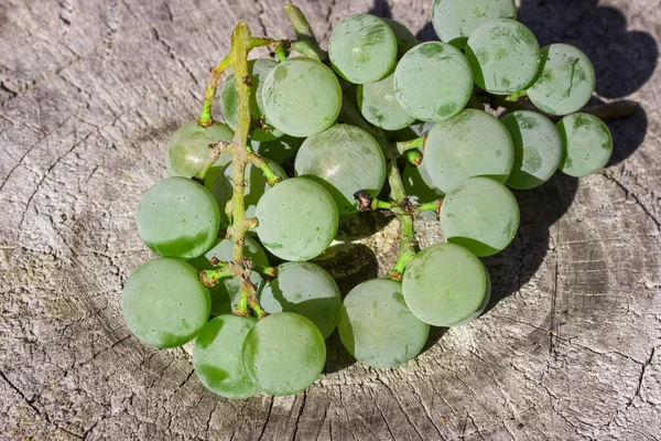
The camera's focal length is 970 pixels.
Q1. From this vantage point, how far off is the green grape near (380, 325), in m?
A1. 0.183 m

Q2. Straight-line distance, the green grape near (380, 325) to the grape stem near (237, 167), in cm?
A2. 4.1 cm

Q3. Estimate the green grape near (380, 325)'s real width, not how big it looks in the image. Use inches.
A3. 0.7 in

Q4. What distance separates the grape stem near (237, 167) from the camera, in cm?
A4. 18.4 cm

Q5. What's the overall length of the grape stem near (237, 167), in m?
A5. 0.055 m

